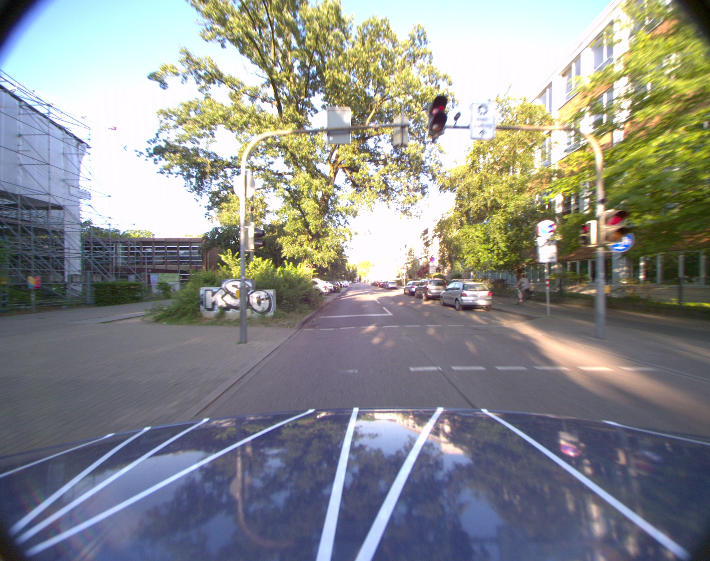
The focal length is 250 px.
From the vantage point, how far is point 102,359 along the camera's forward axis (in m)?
5.33

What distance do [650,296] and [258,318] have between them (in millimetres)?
16698

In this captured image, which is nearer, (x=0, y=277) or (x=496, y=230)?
(x=0, y=277)

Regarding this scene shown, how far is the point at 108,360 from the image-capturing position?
210 inches

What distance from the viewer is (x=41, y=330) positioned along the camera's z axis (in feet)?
25.9

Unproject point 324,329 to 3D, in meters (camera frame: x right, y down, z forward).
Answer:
(-1.14, 1.65, 8.94)

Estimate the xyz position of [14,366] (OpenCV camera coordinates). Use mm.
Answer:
(-6554, 1590, 4787)

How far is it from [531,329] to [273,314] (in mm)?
10119

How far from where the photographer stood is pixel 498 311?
14843 mm

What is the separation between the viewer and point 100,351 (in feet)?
19.2

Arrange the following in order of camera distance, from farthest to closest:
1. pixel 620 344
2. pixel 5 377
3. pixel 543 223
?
1. pixel 543 223
2. pixel 620 344
3. pixel 5 377

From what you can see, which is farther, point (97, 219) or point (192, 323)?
point (97, 219)

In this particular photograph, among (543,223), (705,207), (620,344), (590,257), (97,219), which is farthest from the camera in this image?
(97,219)

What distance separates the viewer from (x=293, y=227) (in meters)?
14.7

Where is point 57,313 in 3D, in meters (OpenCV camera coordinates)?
(-13.77, 1.40, 11.47)

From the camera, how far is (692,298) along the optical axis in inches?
450

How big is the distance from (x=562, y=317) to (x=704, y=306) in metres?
5.46

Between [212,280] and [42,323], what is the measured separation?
18.5ft

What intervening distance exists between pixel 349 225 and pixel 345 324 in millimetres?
10422

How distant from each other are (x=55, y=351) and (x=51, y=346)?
0.63 metres

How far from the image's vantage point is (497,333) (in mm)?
9052

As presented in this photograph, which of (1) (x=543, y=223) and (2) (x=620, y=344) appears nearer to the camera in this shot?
(2) (x=620, y=344)

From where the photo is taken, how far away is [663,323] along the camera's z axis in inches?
358
